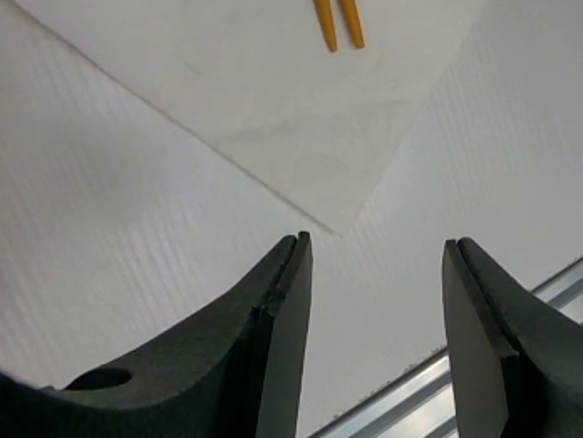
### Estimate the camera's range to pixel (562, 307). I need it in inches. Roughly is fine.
around 17 inches

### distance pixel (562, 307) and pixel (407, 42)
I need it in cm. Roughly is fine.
around 21 centimetres

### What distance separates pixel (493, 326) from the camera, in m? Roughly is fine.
around 0.09 metres

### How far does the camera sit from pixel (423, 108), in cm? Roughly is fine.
around 36 centimetres

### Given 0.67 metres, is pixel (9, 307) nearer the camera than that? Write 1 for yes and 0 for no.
1

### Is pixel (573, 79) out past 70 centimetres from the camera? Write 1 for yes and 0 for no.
0

